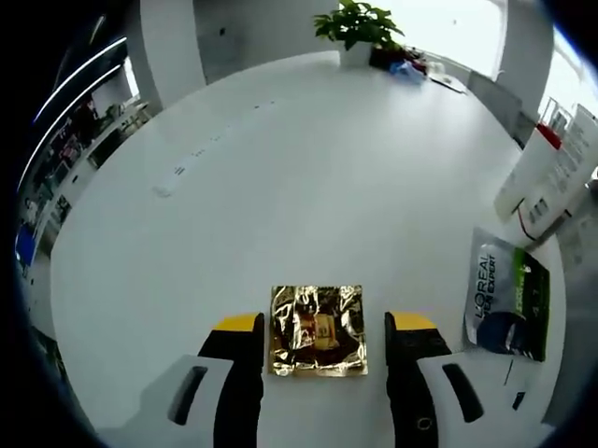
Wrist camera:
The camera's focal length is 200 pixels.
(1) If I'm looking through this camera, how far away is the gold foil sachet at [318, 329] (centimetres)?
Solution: ~11.8 cm
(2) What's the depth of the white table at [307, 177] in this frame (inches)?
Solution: ~7.7 in
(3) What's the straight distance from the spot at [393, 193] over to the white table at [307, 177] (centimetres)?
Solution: ~8.7 cm
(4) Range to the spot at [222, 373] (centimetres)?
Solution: ~5.3 cm
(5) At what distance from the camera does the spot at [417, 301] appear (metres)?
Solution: ~0.125 m
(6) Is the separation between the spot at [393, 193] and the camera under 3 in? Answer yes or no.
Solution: no
